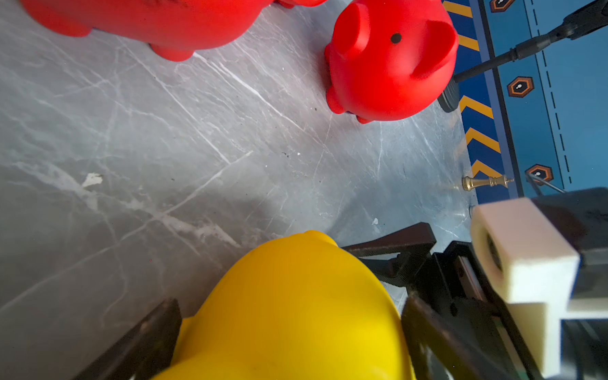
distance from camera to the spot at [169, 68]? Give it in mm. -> 132 mm
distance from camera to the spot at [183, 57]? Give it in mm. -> 134 mm
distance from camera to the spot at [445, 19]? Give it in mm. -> 176 mm
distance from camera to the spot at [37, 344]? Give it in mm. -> 90 mm
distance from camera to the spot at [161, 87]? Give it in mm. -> 128 mm
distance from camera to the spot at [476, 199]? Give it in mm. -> 576 mm
